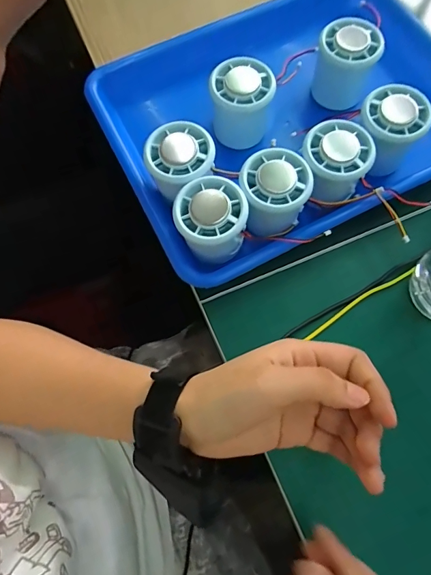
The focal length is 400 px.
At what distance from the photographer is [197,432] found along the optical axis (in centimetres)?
23.5

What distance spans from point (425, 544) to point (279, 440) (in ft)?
0.62

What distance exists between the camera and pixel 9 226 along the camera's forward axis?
608mm

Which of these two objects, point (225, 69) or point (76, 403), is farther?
point (225, 69)

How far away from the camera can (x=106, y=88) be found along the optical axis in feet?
1.30

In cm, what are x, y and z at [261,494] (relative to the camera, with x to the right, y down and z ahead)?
(5.7, 25.7, 48.6)

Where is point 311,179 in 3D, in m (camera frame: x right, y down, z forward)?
(0.074, -0.084, 0.308)

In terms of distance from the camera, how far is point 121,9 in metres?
0.46

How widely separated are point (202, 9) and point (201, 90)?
0.12m

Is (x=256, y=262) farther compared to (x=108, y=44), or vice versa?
(x=108, y=44)

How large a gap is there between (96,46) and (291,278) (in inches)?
14.38

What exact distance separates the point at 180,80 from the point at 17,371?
32.9cm

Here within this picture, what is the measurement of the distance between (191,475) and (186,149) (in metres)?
0.24

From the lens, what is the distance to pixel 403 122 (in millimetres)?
324

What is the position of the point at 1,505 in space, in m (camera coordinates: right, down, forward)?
(-0.133, 0.135, 0.244)

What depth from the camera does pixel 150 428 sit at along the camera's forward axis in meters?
0.24

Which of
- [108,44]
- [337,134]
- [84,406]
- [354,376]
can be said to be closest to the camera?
[354,376]

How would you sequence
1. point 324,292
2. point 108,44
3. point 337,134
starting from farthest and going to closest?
point 108,44, point 324,292, point 337,134

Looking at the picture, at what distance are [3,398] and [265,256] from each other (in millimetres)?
232

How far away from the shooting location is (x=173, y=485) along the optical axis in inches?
10.21

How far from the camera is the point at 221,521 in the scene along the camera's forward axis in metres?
0.47

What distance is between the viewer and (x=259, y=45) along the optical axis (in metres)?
0.43

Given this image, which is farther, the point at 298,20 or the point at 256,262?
the point at 298,20
